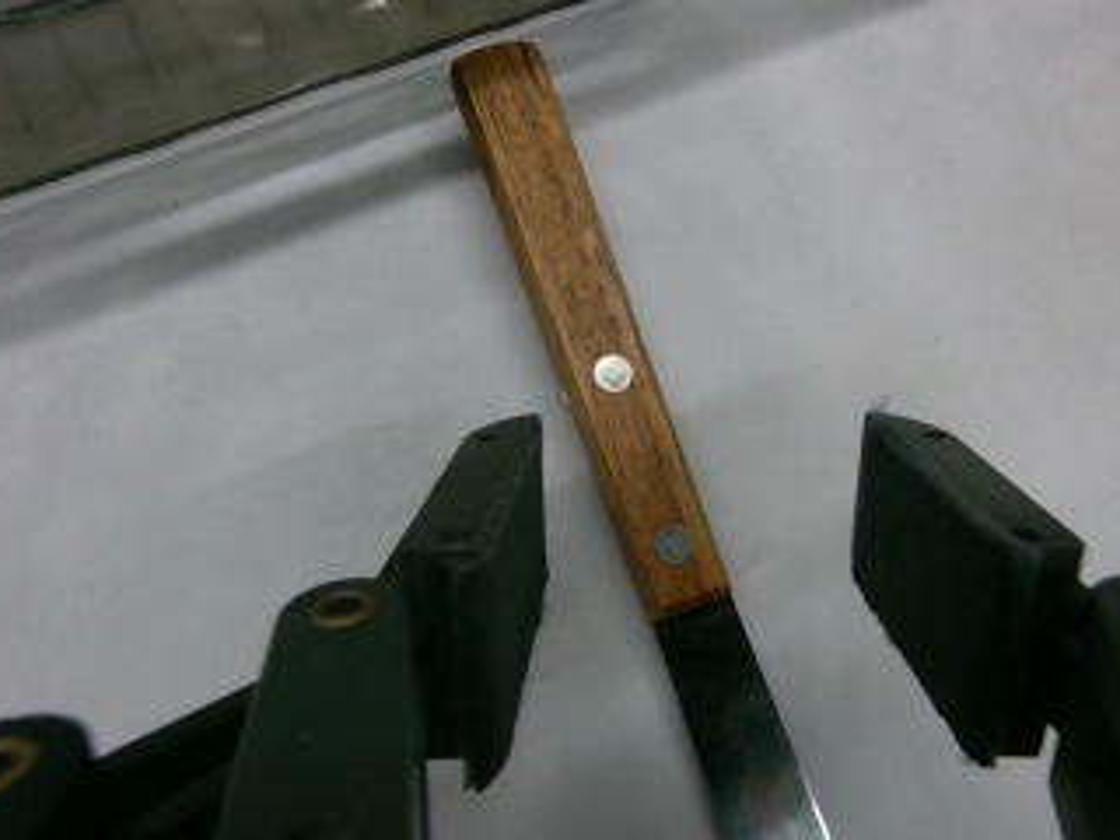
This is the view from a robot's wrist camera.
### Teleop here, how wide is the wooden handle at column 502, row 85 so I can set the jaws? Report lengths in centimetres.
1.4 cm

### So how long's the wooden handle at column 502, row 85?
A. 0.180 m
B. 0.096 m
B.

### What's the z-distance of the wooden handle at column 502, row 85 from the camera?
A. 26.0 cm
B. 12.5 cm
B.

